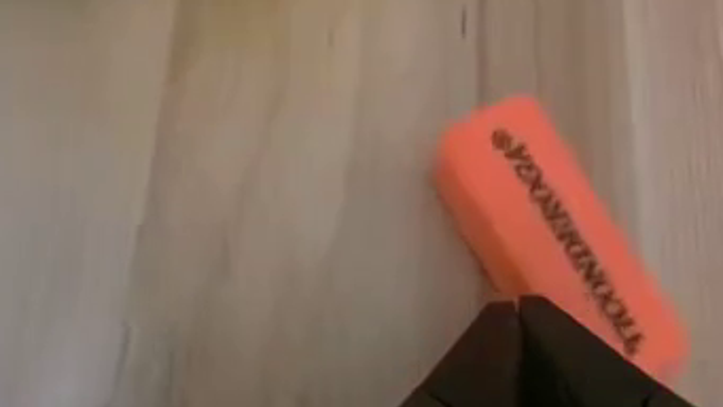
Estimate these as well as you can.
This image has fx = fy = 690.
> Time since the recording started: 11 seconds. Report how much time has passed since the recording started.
11 seconds
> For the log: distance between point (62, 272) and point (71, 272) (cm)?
roughly 0.1 cm
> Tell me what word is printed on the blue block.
The block is orange rather than blue, and the word on it is "TICONDEROGA".
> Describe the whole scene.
An orange block-shaped eraser with dark "TICONDEROGA" lettering lies at an angle on a pale, wood-grained surface. The dark tip of the gripper reaches in from the bottom edge, partly covering the eraser. The image is somewhat blurry, with a faint yellowish patch at the top left.
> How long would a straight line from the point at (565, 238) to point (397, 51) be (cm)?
roughly 4.5 cm
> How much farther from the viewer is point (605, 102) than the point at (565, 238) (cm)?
roughly 2.4 cm
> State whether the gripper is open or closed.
The gripper appears closed, with its dark tips together.
